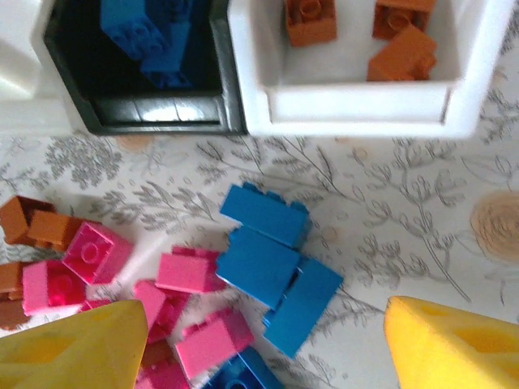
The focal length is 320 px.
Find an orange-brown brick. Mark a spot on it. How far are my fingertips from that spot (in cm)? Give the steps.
Where the fingertips would meet: pixel (265, 314), depth ≈ 9.3 cm
Orange-brown brick: pixel (310, 19), depth ≈ 20.6 cm
Forward = object depth - fingertip depth = 20.6 - 9.3 = 11.3 cm
Right of the fingertips ≈ 3.1 cm
Down from the fingertips ≈ -15.0 cm
Distance = √(forward² + right² + down²) = √(11.3² + 3.1² + (-15.0)²) = 19.0 cm
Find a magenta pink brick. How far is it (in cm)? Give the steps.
Position in the image: (98, 253)
Edges: (72, 240), (120, 269)
Apparent size = √((120 - 72)² + (269 - 240)²) = 56 px
Physical size ≈ 3.8 cm
Depth = focal length × physical size / apparent size = 320 × 3.8 / 56 = 21.7 cm
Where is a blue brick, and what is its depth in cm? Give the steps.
Position in the image: (262, 212)
Edges: (259, 232), (277, 194)
Apparent size = √((277 - 259)² + (232 - 194)²) = 42 px
Physical size ≈ 2.4 cm
Depth = focal length × physical size / apparent size = 320 × 2.4 / 42 = 18.3 cm
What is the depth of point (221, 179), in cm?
22.3
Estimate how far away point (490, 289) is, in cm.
16.5
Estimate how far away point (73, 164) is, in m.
0.26
